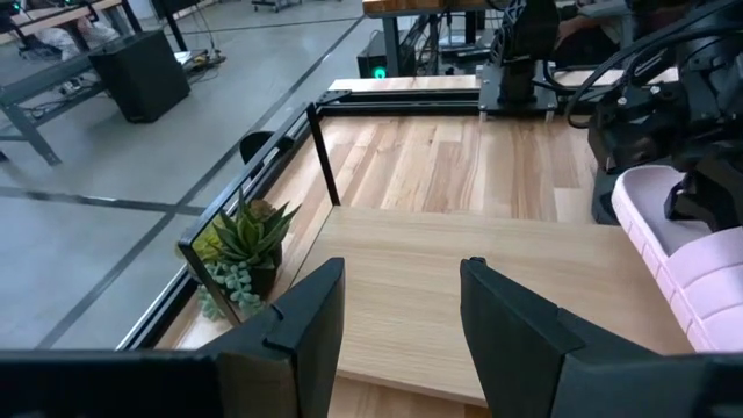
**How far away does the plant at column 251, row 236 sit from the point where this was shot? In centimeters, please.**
Maybe 36.9 cm.

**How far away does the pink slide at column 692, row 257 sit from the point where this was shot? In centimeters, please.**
Maybe 25.3 cm.

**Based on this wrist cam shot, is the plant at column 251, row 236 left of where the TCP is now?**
Yes

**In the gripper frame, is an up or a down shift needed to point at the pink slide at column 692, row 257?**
You'd move down.

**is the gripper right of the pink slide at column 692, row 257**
No

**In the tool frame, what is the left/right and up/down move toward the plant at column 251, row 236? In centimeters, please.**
The gripper should go 13.2 cm to the left and 9.3 cm down.

